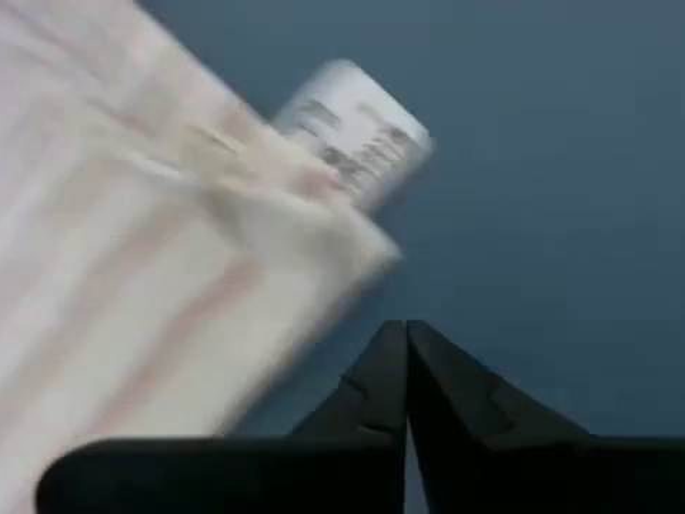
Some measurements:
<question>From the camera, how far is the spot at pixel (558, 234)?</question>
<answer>4.6 inches</answer>
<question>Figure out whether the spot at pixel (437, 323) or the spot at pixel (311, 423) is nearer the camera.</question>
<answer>The spot at pixel (311, 423)</answer>
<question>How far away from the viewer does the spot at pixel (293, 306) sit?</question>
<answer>5.5 inches</answer>
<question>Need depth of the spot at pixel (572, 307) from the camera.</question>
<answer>4.5 inches</answer>
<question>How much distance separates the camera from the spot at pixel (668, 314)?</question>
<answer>4.2 inches</answer>
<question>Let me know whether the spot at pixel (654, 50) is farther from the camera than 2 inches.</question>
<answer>Yep</answer>
